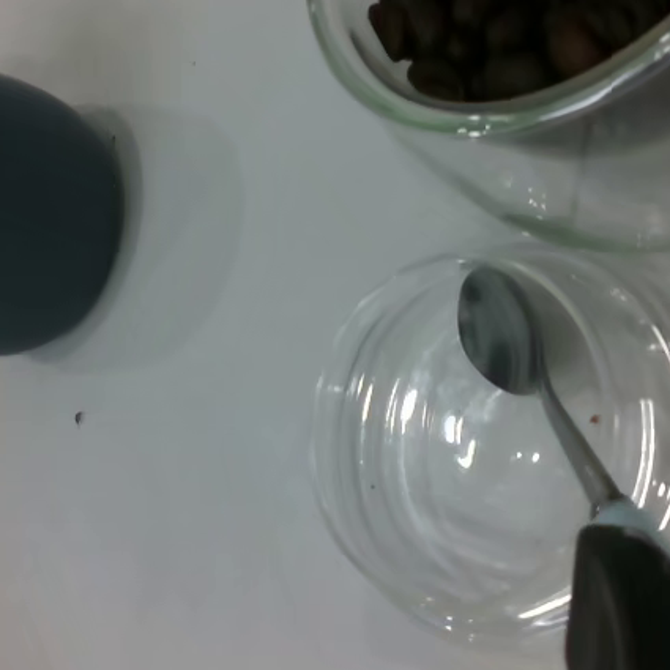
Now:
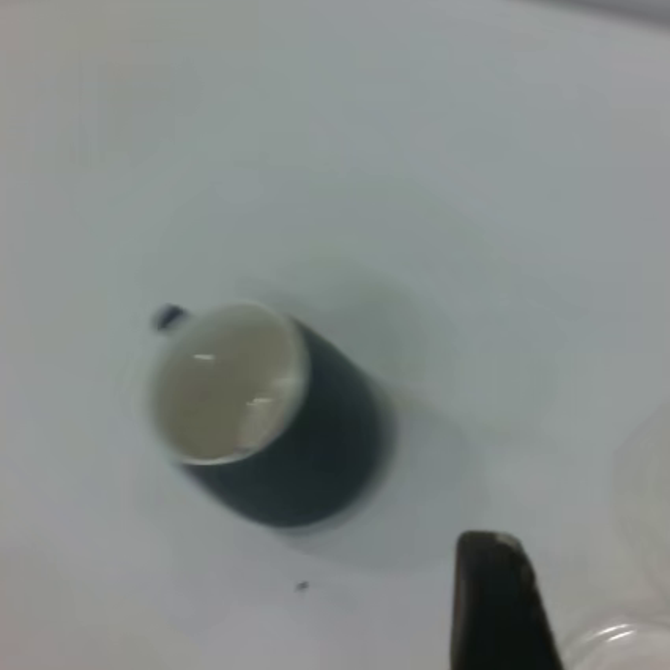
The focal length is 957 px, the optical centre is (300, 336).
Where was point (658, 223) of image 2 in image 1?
out of view
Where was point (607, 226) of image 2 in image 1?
out of view
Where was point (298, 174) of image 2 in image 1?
out of view
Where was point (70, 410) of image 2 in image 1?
out of view
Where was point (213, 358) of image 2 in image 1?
out of view
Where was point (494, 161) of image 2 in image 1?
out of view
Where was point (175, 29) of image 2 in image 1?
out of view
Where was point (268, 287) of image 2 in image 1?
out of view
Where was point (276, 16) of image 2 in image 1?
out of view
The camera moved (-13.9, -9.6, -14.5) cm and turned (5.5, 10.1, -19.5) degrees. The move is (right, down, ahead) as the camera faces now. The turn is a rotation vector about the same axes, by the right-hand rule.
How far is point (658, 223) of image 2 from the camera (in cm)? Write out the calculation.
In image 1: out of view, so can't triangulate
Depth by eye ≈ 44.2 cm
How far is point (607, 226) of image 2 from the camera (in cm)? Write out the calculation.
In image 1: out of view, so can't triangulate
Depth by eye ≈ 45.3 cm
